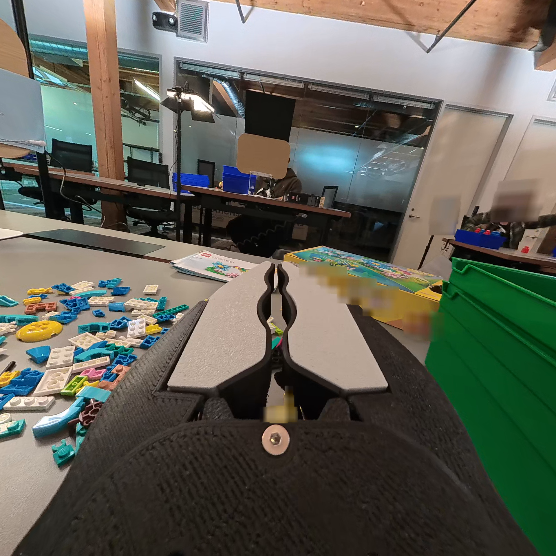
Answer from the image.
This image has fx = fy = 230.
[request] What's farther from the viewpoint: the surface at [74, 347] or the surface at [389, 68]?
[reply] the surface at [389, 68]
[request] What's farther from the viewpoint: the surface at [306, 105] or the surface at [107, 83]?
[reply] the surface at [306, 105]
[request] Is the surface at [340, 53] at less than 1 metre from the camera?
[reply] nope
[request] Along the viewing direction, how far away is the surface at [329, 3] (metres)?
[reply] 2.86 metres
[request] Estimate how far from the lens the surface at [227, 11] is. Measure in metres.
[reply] 3.01 metres
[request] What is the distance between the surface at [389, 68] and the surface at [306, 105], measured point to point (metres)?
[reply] 1.14 metres
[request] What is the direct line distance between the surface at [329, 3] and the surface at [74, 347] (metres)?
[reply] 4.40 metres
